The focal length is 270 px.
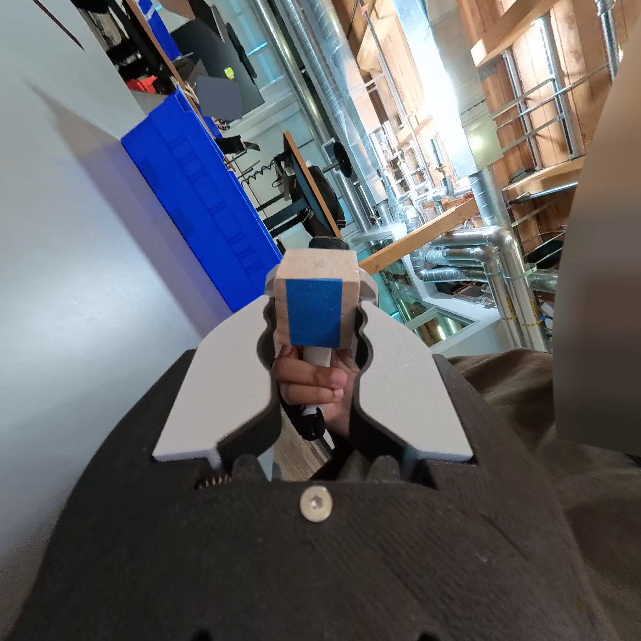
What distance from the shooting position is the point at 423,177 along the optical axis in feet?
14.330

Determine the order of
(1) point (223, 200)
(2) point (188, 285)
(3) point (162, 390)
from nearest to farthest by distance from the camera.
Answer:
(3) point (162, 390) → (2) point (188, 285) → (1) point (223, 200)

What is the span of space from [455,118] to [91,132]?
288.2 centimetres

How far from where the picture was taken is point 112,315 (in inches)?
6.76

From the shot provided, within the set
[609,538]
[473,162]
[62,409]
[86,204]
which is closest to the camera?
[62,409]

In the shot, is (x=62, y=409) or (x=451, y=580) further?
(x=62, y=409)

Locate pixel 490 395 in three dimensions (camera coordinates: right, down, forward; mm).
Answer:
(202, 89, 318)

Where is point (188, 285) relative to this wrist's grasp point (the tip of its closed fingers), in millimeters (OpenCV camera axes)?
(-149, -31, 163)

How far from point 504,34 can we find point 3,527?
3.367 meters

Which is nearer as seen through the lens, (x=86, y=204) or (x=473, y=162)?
(x=86, y=204)

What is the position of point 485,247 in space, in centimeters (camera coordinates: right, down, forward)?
(162.6, -71.7, 265.4)

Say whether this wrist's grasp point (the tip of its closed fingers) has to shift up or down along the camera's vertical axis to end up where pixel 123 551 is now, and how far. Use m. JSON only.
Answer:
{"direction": "down", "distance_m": 0.047}

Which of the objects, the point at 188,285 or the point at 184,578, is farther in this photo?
the point at 188,285

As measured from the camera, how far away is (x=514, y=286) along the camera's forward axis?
250.0cm

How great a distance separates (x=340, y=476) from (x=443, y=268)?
4192 mm

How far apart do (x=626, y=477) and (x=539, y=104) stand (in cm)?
333.4

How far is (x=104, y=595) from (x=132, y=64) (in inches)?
143.87

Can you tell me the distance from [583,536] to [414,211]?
442.2 cm

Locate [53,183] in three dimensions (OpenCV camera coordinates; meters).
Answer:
(-0.186, -0.096, 0.188)

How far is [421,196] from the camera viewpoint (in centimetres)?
368.7

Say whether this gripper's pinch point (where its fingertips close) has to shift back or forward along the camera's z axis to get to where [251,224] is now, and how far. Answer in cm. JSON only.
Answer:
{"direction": "forward", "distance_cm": 22.3}

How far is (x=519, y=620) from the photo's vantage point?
0.124 ft

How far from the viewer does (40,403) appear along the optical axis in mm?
110

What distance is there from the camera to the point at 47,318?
13.2cm

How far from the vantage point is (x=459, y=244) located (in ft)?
9.550

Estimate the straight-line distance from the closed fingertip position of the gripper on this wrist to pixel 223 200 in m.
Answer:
0.295

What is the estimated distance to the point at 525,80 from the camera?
2458 mm
